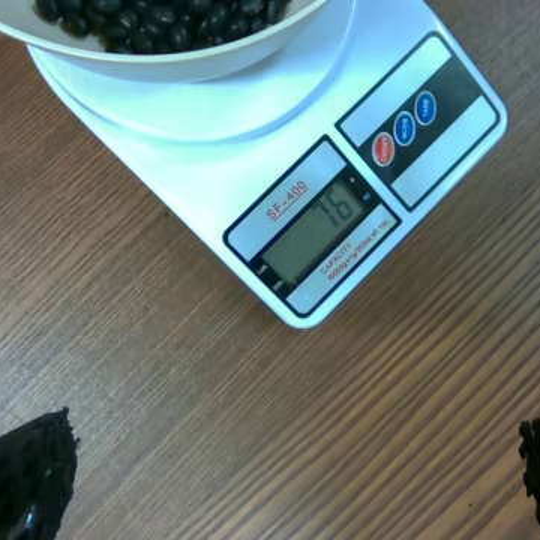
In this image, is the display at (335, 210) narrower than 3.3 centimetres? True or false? True
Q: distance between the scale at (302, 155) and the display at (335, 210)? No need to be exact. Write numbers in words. Three centimetres
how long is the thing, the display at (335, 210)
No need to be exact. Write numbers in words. Five centimetres
